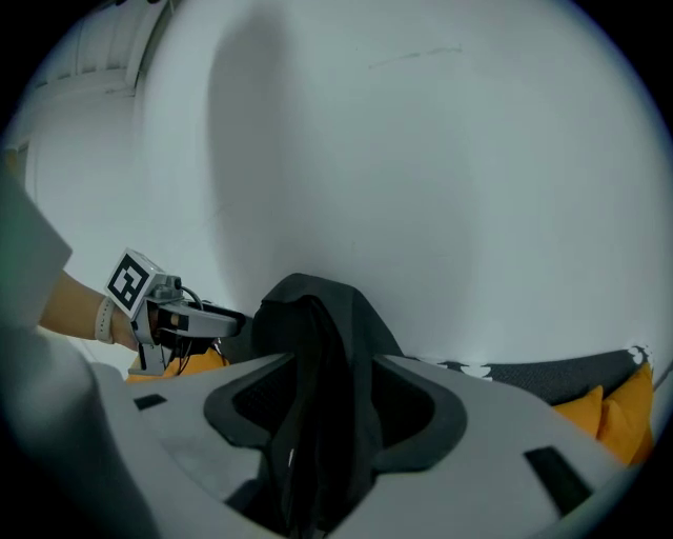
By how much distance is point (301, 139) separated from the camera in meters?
0.155

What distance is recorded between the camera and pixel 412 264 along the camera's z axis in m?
0.164

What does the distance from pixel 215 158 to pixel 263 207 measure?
176 millimetres

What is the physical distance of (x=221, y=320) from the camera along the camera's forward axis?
0.175 m

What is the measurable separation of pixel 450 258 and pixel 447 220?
0.128 ft

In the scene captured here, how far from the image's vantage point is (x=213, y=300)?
46.2 centimetres

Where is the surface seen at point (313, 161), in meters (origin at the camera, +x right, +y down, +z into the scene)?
(-0.027, -0.125, 0.162)

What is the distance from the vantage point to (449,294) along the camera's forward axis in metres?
0.157

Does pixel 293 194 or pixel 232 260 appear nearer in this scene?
pixel 293 194

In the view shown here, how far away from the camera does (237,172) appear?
0.219 m

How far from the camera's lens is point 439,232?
138 mm

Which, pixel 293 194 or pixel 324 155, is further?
pixel 293 194

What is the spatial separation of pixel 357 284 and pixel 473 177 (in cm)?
17.2

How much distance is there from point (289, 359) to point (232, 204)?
0.291 m

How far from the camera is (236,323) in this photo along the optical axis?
0.191 metres

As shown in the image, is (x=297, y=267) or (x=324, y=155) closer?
(x=324, y=155)

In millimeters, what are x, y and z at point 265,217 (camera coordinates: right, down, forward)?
(-114, -83, 232)
